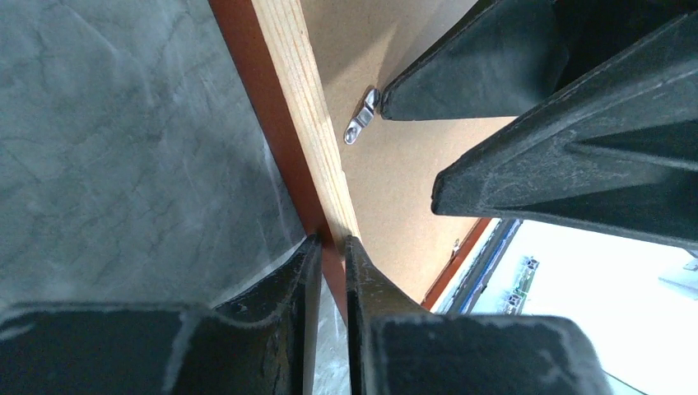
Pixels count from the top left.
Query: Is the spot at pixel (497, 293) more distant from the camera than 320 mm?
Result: Yes.
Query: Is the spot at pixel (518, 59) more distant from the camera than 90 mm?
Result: Yes.
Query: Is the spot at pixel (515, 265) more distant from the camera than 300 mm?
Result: Yes.
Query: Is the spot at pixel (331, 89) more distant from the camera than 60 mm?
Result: Yes.
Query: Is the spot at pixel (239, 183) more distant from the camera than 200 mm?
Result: No.
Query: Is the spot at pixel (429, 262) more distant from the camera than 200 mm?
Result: Yes.
